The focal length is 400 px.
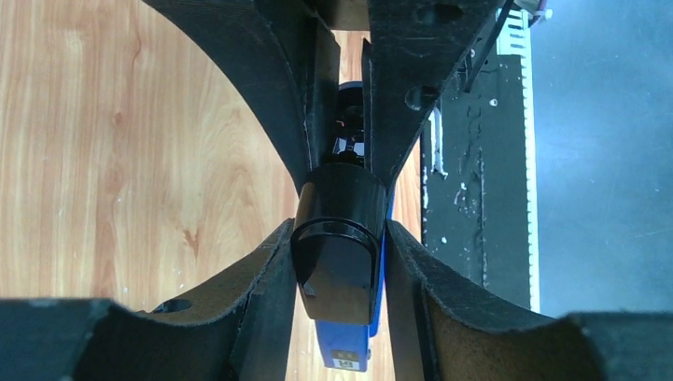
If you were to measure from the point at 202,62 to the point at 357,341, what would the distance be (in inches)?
10.45

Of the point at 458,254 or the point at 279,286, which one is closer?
the point at 279,286

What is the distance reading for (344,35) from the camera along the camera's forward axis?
371mm

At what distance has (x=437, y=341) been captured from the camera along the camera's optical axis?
69mm

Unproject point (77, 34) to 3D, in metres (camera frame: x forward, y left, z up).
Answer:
(0.312, 0.201, 0.121)

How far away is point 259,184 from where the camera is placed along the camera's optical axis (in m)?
0.344

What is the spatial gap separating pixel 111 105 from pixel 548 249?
0.429m

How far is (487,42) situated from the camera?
38.9 cm

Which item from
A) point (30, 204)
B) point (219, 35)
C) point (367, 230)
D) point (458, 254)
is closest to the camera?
point (219, 35)

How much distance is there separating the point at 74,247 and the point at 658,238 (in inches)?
23.36

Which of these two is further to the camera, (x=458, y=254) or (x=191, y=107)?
(x=458, y=254)

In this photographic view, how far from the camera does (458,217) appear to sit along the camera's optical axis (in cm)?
39.1

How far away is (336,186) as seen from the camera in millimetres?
119

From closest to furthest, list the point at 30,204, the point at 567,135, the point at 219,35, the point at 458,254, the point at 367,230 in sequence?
the point at 219,35, the point at 367,230, the point at 30,204, the point at 458,254, the point at 567,135

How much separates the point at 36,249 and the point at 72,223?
0.029m

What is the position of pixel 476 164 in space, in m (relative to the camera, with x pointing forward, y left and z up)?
(0.398, -0.139, 0.026)

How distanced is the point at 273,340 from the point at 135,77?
0.300 metres

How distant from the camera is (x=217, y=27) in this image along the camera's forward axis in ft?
0.252

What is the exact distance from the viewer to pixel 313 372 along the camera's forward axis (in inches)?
13.69

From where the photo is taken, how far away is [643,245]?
1.486 feet

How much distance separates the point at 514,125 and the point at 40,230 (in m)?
0.428

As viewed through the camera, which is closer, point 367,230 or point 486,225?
point 367,230

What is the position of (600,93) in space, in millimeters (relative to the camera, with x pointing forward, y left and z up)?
(448, -302, 110)
